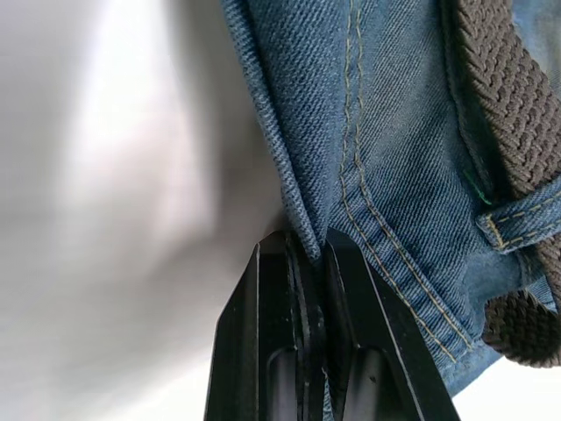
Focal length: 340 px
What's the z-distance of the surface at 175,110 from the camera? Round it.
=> 3 in.
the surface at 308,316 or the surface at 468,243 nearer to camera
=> The surface at 308,316.
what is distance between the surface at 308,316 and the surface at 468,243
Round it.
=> 3 in.
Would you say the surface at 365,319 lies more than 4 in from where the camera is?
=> No.
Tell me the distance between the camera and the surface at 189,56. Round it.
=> 3 in.
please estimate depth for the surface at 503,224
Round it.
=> 4 in.
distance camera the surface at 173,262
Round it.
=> 3 in.
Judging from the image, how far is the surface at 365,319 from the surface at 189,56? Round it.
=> 3 in.
